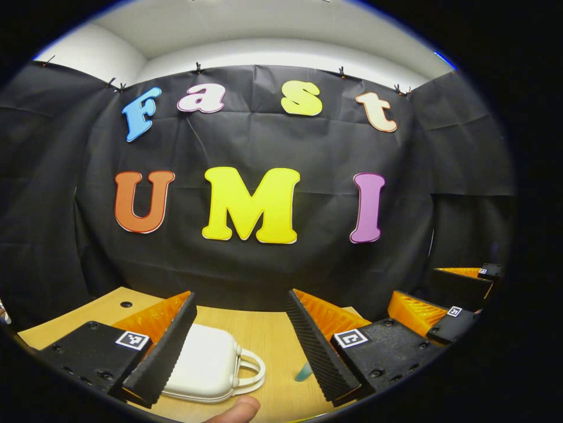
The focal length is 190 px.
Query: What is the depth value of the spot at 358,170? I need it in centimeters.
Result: Its depth is about 70.2cm.
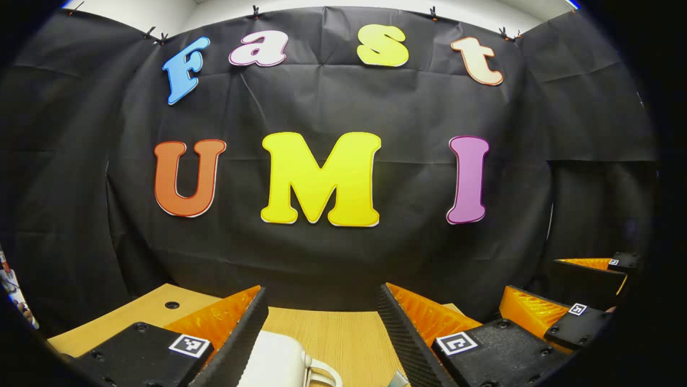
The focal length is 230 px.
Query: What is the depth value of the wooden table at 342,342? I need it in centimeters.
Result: Its depth is about 48.8cm.
